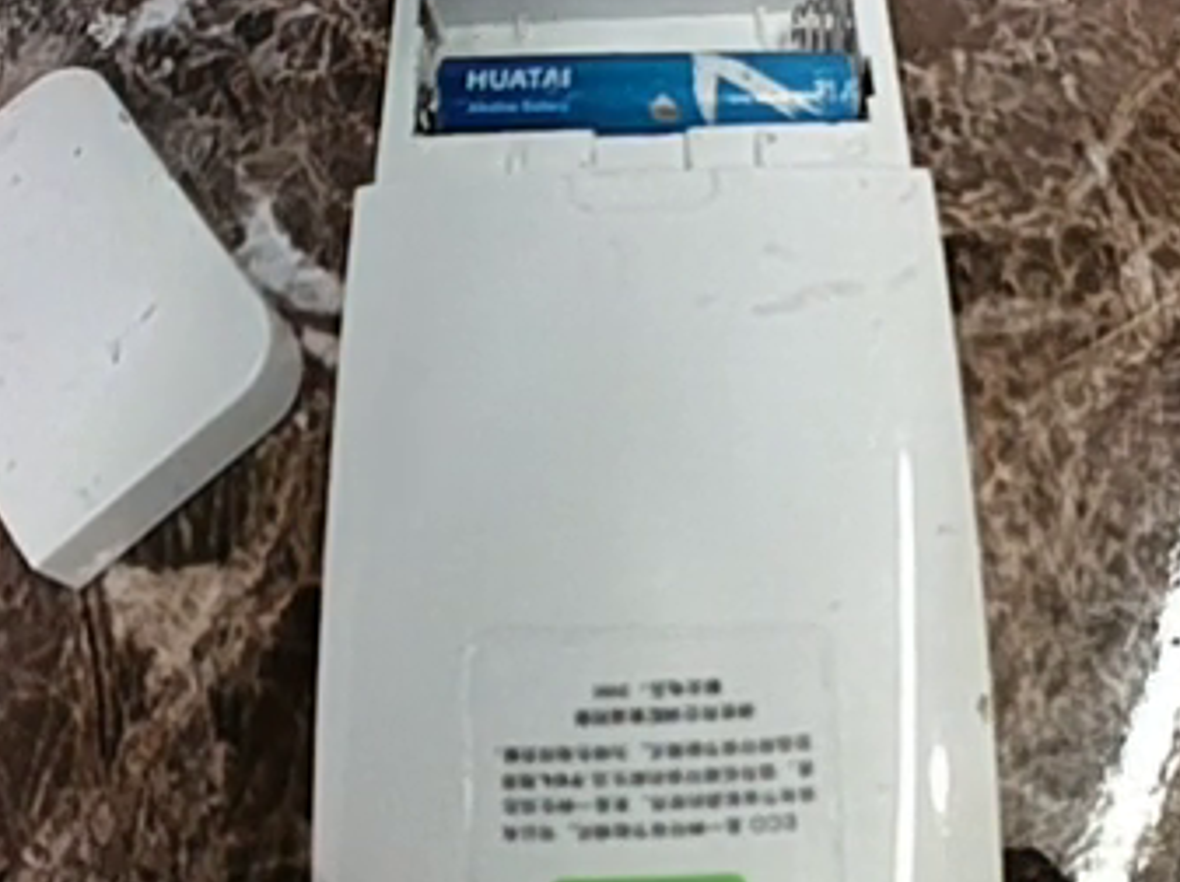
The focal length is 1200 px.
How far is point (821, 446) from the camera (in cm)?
9.7
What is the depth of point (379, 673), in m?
0.091
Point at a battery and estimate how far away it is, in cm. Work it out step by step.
Pixel: (533, 92)
Edges: (432, 92), (859, 92)
Apparent span = 859 - 432 = 427 px
True span ≈ 4.2 cm
Distance = focal length · true span / apparent span = 1200 · 4.2 / 427 = 11.8 cm
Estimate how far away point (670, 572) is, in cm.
9.3
